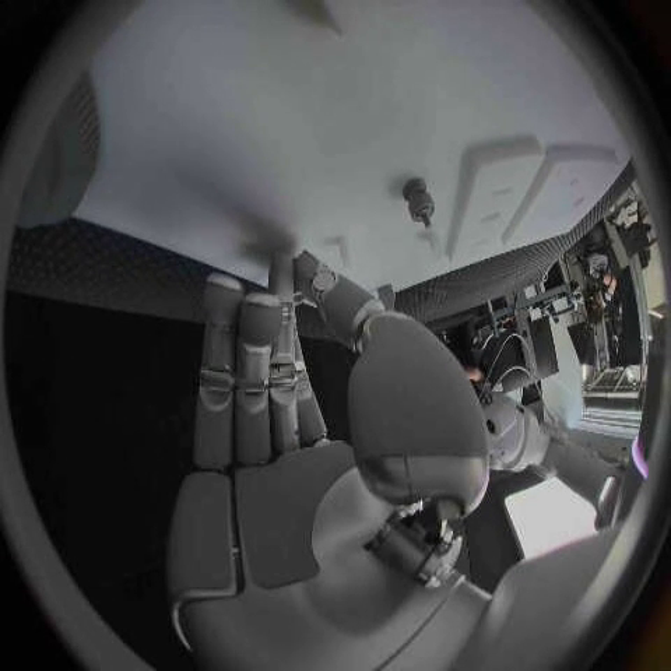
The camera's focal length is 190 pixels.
Please estimate how far point (332,171) lies from point (357,220). Measure in m. Around 0.038 metres.
Please estimate how far point (197,193) lies from point (334,151). Measure in m. Around 0.062 metres.
Please estimate how far point (408,189) lies from point (306,322). Measure in m. Around 0.250 metres.
depth of point (348,157)
Measure in m. Roughly 0.068 metres.
Please tell me the depth of point (357,220) as seen from the camera. Measure in m. 0.108 metres from the camera.
Give me the depth of point (408,189). Measure in m. 0.085 metres, roughly.
Point (332,171) and point (306,322): how much farther off is the second one, in m? 0.243 metres more distance.
